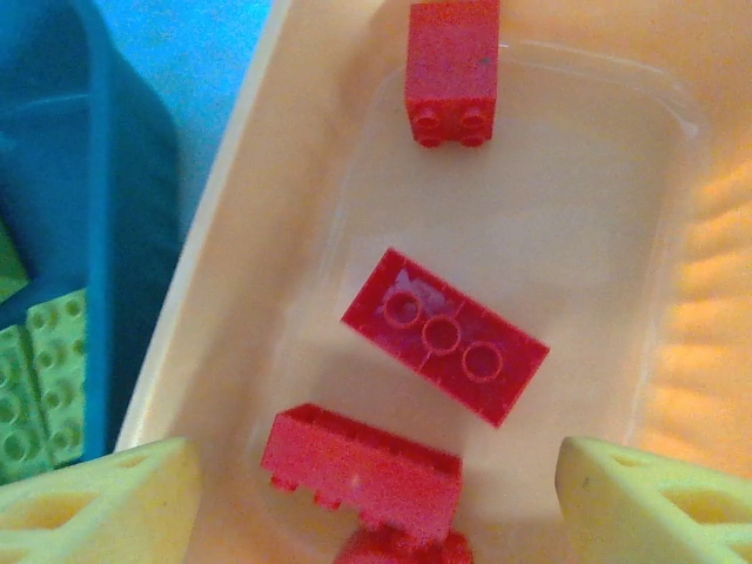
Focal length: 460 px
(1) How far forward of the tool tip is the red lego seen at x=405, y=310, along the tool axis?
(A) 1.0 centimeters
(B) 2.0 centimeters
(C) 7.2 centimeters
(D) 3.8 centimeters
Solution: C
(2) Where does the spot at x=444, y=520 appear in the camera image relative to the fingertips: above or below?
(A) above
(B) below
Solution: B
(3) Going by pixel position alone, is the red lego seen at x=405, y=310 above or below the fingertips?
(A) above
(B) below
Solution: A
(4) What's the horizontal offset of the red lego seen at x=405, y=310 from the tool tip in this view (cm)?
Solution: Right: 1.0 centimeters
